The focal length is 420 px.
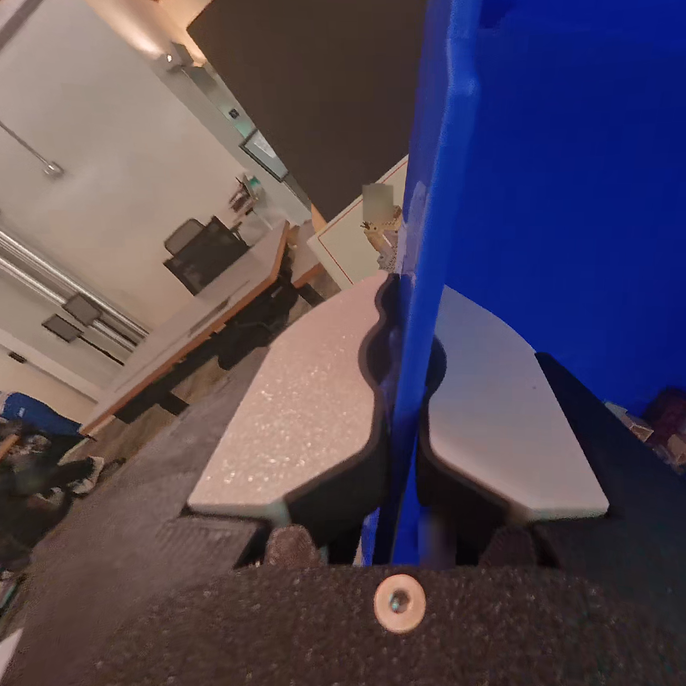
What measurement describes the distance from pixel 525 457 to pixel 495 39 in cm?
14.5

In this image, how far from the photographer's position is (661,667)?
0.042m

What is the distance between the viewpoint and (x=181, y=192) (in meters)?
4.533

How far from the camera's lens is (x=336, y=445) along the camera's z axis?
75mm

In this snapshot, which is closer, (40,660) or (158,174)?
(40,660)

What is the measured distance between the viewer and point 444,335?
97mm

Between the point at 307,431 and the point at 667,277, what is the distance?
192 millimetres

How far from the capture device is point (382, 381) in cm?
10.5

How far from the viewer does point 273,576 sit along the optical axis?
55mm

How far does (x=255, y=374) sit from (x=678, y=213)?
189mm

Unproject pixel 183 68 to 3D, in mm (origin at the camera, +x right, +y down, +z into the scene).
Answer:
(-1683, -3001, 4705)

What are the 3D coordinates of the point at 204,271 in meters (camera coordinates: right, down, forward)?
(-0.807, -0.452, 2.706)

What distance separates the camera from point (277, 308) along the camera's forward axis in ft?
6.707

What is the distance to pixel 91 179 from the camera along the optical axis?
4.500 meters

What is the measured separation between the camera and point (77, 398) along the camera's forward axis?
511.8 centimetres

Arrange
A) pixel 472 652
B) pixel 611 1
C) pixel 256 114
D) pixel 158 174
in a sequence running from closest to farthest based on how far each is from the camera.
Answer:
pixel 472 652
pixel 611 1
pixel 256 114
pixel 158 174

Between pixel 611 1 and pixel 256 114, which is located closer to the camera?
pixel 611 1

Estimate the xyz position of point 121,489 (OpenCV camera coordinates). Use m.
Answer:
(-0.033, 0.022, 0.073)

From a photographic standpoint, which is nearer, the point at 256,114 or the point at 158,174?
the point at 256,114

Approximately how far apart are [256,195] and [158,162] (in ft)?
3.256

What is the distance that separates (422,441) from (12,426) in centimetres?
420.6

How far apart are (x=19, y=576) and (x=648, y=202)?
4873 mm

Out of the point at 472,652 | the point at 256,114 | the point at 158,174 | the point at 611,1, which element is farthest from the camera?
the point at 158,174
